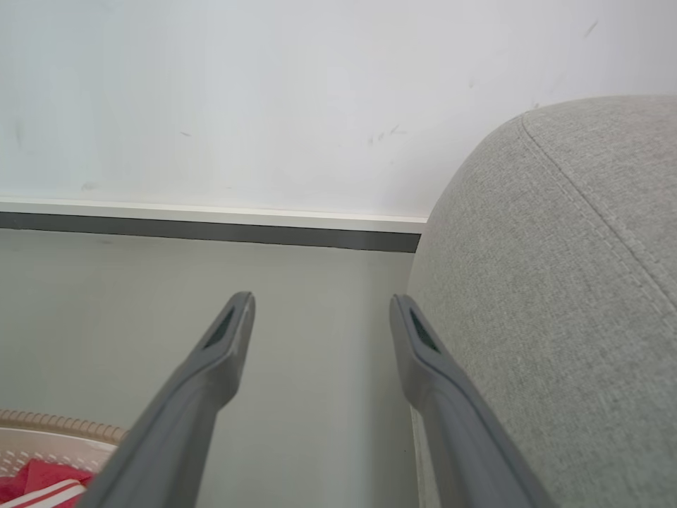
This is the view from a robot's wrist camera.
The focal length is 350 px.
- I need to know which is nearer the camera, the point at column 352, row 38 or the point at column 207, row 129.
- the point at column 352, row 38
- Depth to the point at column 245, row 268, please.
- 582 millimetres
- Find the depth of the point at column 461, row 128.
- 485 millimetres
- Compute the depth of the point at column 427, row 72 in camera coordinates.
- 444 millimetres
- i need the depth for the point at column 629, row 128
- 185 millimetres
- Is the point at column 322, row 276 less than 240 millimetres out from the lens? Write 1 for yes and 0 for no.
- 0
